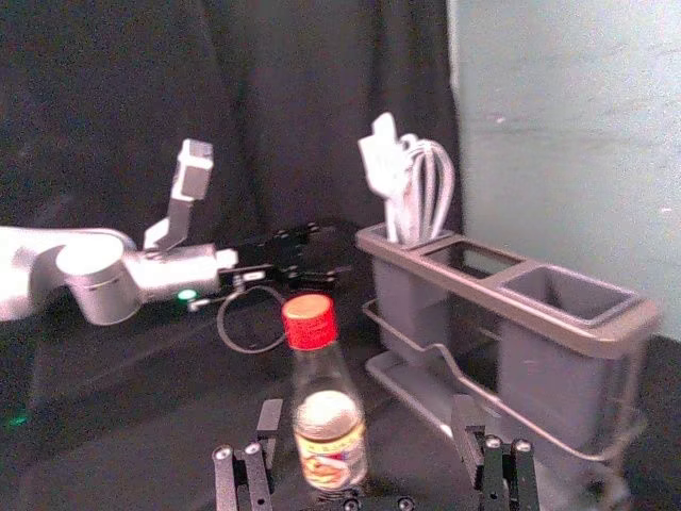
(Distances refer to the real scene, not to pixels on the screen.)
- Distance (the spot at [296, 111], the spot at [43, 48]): 43.7 cm.
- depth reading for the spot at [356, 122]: 92.8 cm.
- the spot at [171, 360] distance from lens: 51.7 cm.
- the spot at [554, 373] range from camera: 24.8 cm.
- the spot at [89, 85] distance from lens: 70.1 cm.
